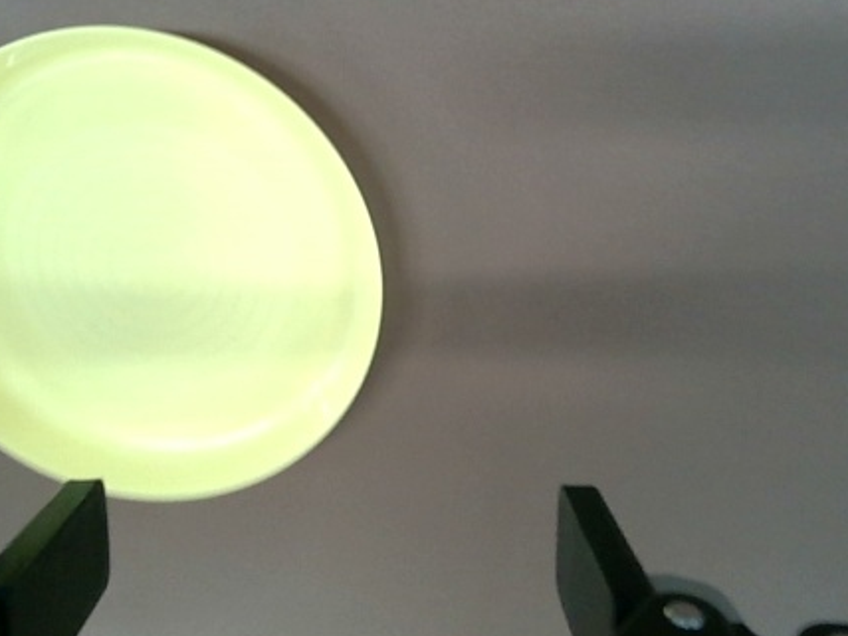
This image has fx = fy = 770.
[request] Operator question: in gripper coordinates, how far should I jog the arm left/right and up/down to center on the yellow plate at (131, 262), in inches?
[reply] 3.4 in left, 1.2 in up
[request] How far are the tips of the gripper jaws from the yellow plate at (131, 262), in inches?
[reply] About 6.4 in
